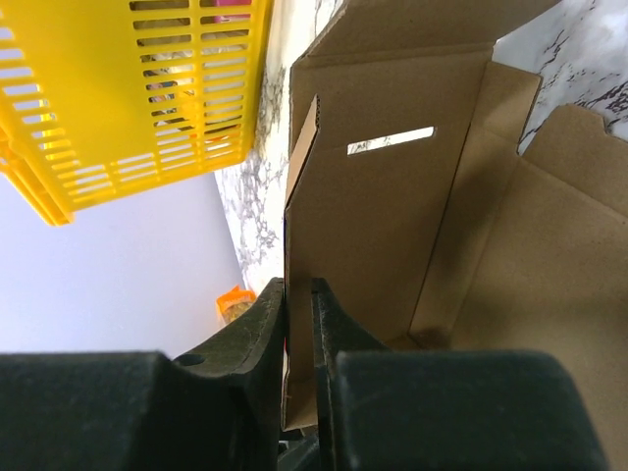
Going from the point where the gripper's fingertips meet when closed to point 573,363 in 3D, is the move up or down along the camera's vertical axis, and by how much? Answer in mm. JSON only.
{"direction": "down", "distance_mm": 23}

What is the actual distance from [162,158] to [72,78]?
0.133 m

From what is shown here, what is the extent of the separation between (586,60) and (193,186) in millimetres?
857

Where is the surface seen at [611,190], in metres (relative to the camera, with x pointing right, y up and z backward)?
(0.084, 0.013, -0.108)

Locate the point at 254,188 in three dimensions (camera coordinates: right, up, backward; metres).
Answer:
(-0.086, 0.067, -0.533)

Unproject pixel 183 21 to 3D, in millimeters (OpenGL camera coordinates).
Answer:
(-104, 168, -296)

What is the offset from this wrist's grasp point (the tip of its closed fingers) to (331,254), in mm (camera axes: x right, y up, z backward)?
(12, 13, 0)

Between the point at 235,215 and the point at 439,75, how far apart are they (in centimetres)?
62.5

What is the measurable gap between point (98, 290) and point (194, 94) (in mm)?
558

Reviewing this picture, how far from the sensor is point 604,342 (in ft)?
0.390

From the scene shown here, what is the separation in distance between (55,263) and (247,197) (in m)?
0.457

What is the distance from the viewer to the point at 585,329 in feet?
0.407

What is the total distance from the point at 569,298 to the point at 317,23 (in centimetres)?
22.4

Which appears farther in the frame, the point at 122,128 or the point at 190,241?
the point at 190,241

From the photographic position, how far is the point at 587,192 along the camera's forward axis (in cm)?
11.5

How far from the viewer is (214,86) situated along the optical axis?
1.198 feet

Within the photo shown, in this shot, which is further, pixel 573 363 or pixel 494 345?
pixel 494 345

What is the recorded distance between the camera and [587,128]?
0.365 feet

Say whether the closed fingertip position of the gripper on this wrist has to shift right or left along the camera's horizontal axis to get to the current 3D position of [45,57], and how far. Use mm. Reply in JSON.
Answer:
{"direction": "left", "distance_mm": 189}

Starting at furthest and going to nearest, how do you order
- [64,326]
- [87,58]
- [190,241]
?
1. [190,241]
2. [64,326]
3. [87,58]

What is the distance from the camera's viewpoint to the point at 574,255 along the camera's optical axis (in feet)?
0.402

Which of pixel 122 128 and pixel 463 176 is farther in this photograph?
pixel 122 128

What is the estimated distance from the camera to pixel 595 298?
4.69 inches

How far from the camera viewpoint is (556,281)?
0.129 m

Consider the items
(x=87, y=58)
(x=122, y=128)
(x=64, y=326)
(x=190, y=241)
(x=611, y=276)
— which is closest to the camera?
(x=611, y=276)

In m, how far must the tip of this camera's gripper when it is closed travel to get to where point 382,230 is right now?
0.041

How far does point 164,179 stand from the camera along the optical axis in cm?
45.5
